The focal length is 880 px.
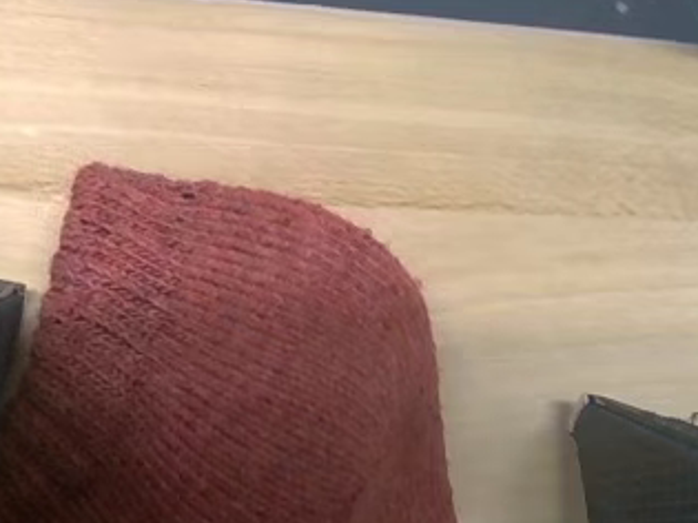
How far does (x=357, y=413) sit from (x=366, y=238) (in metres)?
0.025

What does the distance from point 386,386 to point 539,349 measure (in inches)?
1.17

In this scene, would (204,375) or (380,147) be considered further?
(380,147)

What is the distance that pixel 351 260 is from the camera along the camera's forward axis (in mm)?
107

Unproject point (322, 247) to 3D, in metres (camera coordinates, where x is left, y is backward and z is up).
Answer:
(0.004, -0.107, 0.002)

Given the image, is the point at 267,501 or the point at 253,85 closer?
the point at 267,501

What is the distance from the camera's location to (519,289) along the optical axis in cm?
12.4

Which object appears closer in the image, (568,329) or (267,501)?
(267,501)

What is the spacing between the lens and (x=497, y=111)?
139mm

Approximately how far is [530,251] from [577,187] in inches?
0.60

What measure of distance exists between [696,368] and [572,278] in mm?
21

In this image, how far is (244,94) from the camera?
124 mm

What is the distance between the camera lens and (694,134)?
149mm

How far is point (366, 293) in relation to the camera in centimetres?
10.5

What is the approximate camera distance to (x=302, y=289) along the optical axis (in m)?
0.102

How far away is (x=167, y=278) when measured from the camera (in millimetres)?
100

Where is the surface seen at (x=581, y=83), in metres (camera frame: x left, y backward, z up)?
(-0.037, -0.147, 0.028)

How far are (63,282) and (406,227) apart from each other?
0.048m

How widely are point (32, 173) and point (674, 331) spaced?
0.092 meters

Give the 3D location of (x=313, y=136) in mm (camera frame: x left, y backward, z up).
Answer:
(5, -125, 17)

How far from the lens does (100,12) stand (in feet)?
0.403
